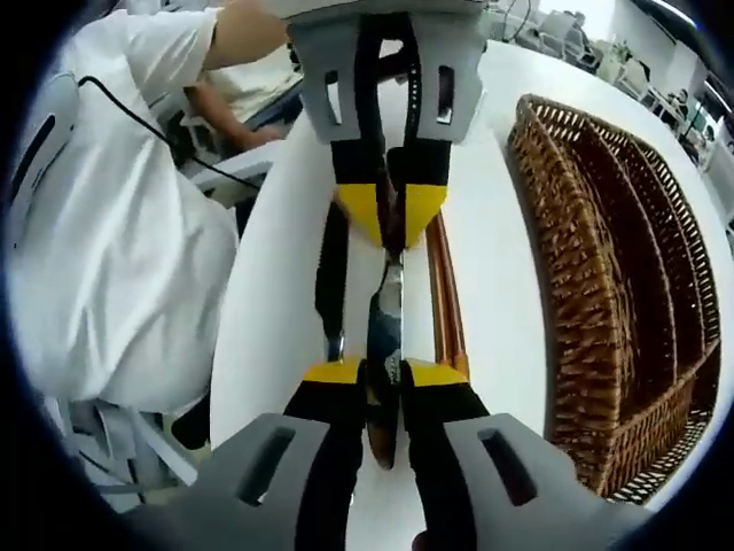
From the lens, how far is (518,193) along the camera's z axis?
164 mm

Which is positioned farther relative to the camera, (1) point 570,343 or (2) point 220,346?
(2) point 220,346

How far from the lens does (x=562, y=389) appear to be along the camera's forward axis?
9.4cm

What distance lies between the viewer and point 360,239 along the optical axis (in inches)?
6.11

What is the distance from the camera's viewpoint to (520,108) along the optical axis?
0.491 feet

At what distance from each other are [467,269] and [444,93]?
9.9cm

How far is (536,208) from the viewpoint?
5.82 inches

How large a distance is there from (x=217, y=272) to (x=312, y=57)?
0.241m

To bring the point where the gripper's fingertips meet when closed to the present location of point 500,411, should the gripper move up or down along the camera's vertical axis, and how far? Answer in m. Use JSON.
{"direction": "down", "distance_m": 0.029}

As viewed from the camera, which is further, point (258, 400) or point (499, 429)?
point (258, 400)

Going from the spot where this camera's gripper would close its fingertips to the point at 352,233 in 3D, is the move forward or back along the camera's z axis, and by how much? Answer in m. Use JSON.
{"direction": "forward", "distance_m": 0.030}

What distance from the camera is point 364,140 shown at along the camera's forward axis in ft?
0.327

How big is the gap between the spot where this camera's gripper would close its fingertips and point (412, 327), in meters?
0.018

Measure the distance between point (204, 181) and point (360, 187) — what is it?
0.402 m

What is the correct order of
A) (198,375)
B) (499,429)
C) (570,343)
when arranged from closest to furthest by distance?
(499,429)
(570,343)
(198,375)

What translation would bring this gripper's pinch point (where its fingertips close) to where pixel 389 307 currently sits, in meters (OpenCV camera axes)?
(-0.006, -0.028, 0.003)

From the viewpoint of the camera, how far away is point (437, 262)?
0.470 feet

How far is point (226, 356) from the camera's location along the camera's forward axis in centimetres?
12.7

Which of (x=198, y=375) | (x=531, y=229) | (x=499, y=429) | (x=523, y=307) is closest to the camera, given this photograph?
(x=499, y=429)

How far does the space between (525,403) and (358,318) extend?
0.365 feet

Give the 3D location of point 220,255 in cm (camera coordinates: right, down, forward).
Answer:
(-18.6, -0.2, 24.1)

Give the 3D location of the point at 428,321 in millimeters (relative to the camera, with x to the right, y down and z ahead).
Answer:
(26, 35, 129)

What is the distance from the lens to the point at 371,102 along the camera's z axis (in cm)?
9.3

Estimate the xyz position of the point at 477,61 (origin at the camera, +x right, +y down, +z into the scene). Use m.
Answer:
(0.039, -0.078, 0.068)

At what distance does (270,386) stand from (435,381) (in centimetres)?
9.8

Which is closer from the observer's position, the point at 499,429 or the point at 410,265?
the point at 499,429

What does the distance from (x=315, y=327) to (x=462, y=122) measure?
0.425 ft
